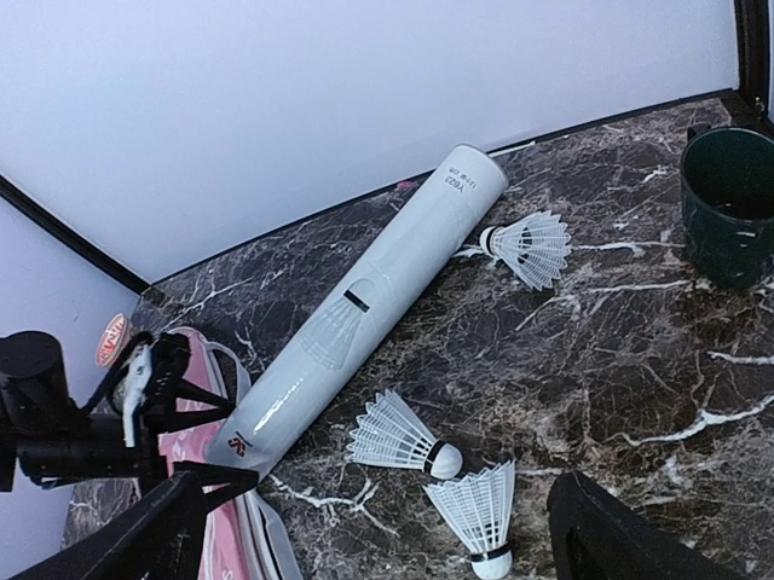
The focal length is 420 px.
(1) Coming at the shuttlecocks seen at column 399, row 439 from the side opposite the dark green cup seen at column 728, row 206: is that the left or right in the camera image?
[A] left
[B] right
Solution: A
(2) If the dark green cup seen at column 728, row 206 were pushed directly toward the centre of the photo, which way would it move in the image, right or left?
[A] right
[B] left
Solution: B
